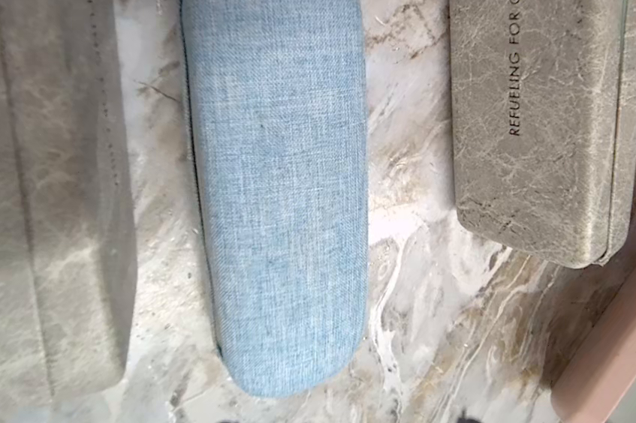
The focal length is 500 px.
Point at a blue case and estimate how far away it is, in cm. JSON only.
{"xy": [272, 34], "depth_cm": 15.6}
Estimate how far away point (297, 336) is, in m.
0.187
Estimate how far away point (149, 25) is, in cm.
17.4
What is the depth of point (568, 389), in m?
0.287
